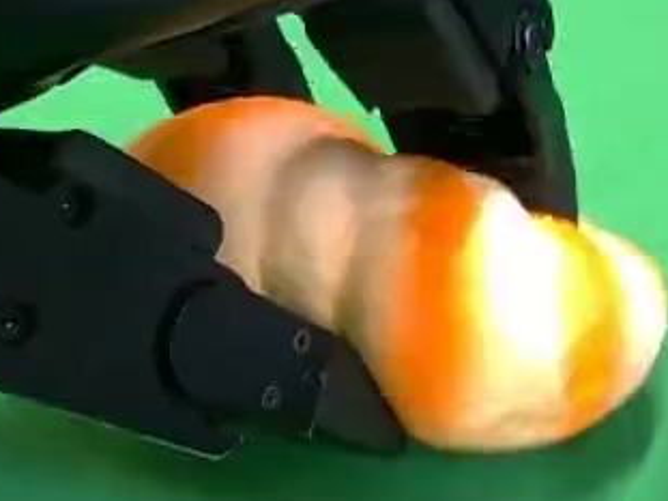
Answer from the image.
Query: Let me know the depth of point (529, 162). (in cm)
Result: Depth: 13.6 centimeters.
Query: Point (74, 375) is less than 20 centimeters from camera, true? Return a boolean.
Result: true
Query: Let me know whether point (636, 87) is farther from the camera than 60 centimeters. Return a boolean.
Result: false
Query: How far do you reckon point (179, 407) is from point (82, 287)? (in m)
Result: approx 0.019 meters
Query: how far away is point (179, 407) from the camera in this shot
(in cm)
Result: I'd estimate 10.0 centimeters.
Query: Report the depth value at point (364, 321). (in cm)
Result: The camera is 12.7 centimeters from point (364, 321).
